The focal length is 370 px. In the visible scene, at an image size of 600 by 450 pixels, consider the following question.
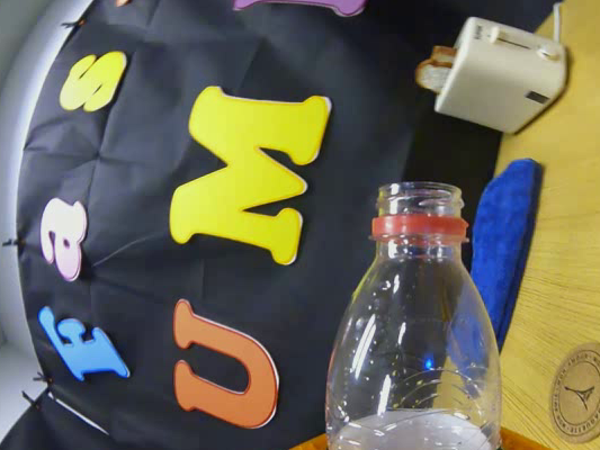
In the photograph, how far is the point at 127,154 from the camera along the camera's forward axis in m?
0.737

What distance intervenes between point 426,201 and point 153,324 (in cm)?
78.4

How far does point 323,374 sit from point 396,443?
585 millimetres

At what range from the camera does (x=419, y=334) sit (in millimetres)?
81

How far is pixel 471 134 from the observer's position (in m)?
0.555

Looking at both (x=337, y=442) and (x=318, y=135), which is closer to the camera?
(x=337, y=442)

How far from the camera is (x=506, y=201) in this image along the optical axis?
17.21 inches

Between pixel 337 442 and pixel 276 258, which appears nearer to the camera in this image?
pixel 337 442

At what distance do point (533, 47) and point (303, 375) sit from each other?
707 mm

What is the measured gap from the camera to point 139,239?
2.406 feet

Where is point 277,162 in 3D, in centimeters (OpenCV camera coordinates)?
(-4.3, -12.3, 62.6)

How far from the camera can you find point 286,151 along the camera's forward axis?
622 mm

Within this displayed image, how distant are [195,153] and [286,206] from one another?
0.757ft

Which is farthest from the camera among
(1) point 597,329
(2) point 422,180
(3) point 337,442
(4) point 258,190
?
(4) point 258,190

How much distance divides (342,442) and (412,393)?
1.12 inches

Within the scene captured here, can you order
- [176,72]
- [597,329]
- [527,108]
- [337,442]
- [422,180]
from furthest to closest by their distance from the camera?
1. [176,72]
2. [422,180]
3. [527,108]
4. [597,329]
5. [337,442]

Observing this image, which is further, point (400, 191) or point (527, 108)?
point (527, 108)

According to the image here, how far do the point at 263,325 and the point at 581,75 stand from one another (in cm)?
68.0

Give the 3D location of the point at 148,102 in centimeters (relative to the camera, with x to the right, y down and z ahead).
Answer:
(-36.3, -31.8, 73.1)

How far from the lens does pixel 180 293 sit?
71.5 cm

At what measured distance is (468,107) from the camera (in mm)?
476

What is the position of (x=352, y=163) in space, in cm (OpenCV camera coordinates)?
(8.3, -11.6, 59.1)

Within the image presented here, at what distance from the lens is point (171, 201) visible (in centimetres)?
69.4
